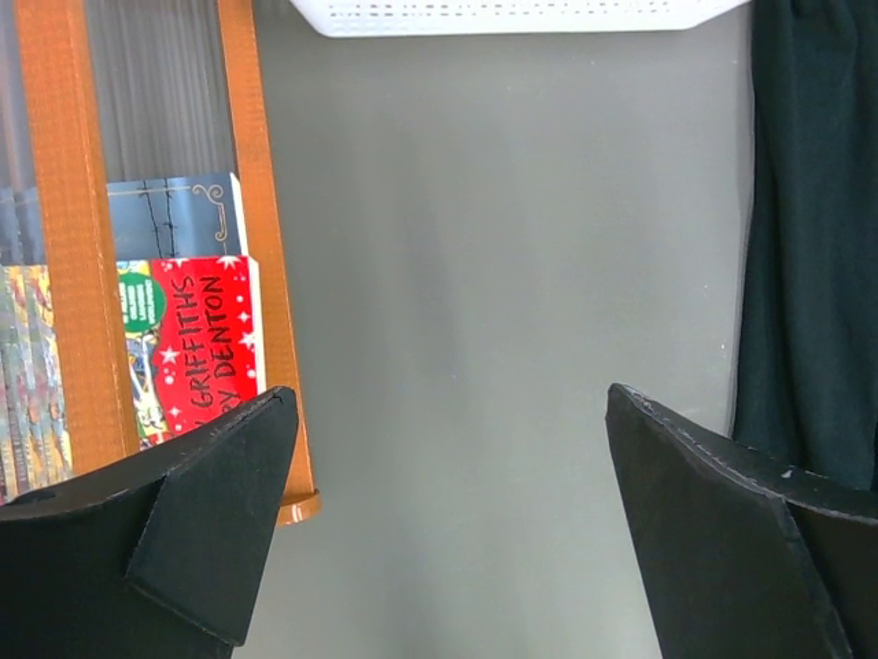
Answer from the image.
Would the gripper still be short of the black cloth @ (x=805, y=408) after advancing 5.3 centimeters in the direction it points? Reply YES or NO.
YES.

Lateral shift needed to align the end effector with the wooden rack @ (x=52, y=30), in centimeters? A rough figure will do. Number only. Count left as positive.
14

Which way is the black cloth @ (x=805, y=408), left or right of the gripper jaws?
right

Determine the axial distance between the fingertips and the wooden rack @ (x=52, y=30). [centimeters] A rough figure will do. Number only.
12

